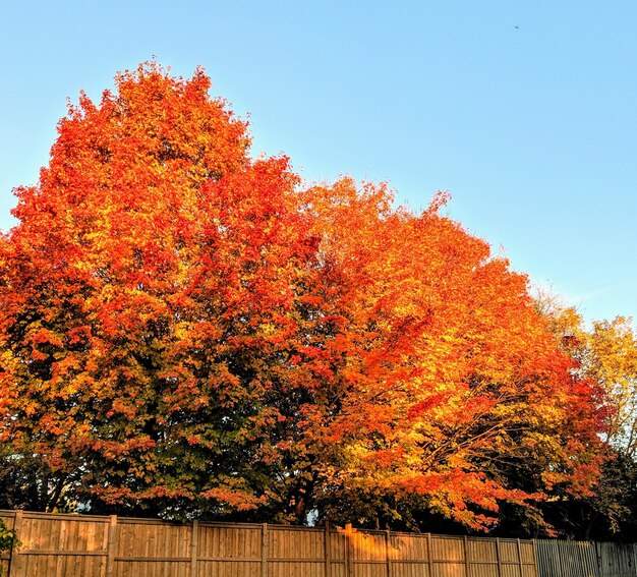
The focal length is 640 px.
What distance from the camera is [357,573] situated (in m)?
17.0

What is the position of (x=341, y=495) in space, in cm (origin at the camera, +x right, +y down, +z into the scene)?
(61, 550, 1694)

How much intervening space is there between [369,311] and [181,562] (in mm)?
8228

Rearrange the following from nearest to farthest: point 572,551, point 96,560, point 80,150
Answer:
point 96,560
point 80,150
point 572,551

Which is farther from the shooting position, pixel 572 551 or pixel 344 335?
pixel 572 551

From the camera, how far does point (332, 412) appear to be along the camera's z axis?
17484 millimetres

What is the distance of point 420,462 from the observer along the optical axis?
56.2ft

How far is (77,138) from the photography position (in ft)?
57.4

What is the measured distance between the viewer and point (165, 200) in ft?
52.5

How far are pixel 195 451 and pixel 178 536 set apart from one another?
1.83 meters

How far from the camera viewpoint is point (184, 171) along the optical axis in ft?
57.8

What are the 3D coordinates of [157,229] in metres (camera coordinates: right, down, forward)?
(-3.87, -1.42, 15.27)

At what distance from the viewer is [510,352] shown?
2150 cm

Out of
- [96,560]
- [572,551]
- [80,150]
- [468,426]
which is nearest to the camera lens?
[96,560]

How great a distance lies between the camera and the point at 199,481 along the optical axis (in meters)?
14.6

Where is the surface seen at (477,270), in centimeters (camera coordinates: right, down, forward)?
(692, -80, 2761)

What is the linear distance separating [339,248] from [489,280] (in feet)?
30.9

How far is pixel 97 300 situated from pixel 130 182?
3.60m

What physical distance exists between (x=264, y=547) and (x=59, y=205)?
9.54 meters

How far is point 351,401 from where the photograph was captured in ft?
55.3

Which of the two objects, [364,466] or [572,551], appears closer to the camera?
[364,466]

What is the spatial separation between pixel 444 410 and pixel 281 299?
230 inches

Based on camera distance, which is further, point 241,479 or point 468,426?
point 468,426
